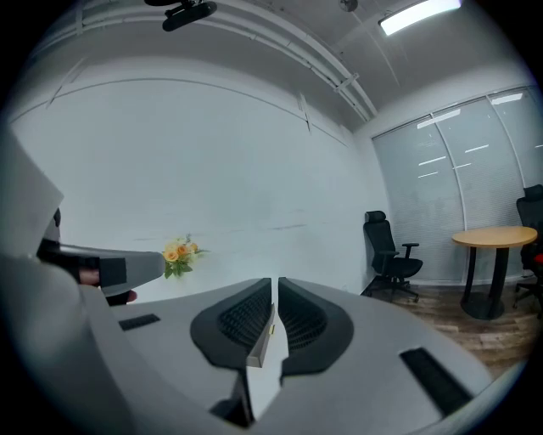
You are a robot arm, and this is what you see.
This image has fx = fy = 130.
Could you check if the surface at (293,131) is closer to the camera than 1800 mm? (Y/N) Y
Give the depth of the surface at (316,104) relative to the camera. approximately 1384 mm
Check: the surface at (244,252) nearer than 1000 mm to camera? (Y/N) Y
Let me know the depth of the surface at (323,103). approximately 1522 mm
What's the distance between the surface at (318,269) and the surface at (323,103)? approximately 2267 mm
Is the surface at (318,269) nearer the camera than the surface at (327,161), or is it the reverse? the surface at (318,269)
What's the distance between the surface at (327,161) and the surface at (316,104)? approximately 990 mm
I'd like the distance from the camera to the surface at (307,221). approximately 930 mm
